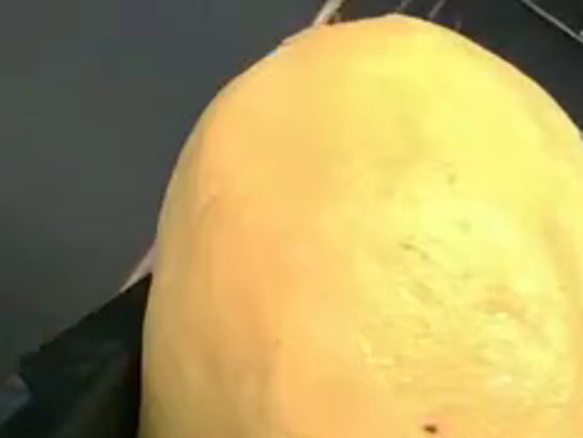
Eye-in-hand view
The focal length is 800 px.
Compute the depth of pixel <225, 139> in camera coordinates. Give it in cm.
8.4 cm
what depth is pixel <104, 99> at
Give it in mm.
332 mm
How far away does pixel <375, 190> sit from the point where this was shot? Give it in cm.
7.4 cm
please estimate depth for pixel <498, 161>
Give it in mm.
78 mm
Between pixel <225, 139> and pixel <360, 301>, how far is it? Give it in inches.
1.0 in
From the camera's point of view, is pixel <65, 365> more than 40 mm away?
yes
